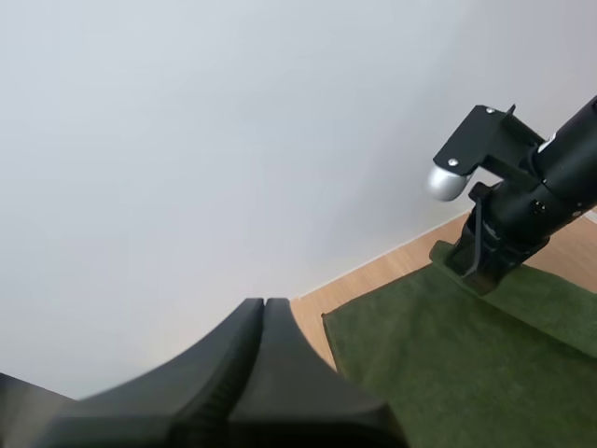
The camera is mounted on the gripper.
> Which is further into the scene, the spot at pixel x=192, y=293 or the spot at pixel x=159, y=67?
spot at pixel x=192, y=293
> Find the depth of the spot at pixel x=357, y=305. In centimeters, please. Digits only.
49.8
> In this image, is the spot at pixel x=312, y=342 over 100 centimetres away from the camera?
no
> How far away does the spot at pixel x=481, y=194 sit from the point where this was shot? In centimeters, please. Digits only.
31.1
> Distance from camera to the spot at pixel x=514, y=24: does it exceed 21 centimetres?
yes
> Distance of the spot at pixel x=481, y=194 relative to the spot at pixel x=159, y=67? In centimeters, please. Digits only.
30.2
> Need depth of the spot at pixel x=521, y=333 from the camera. In centimeters, please. Digits only.
38.7
> Can you estimate how far the spot at pixel x=192, y=293 is from the spot at pixel x=312, y=342? In centimeters, please. Digits only.
17.6
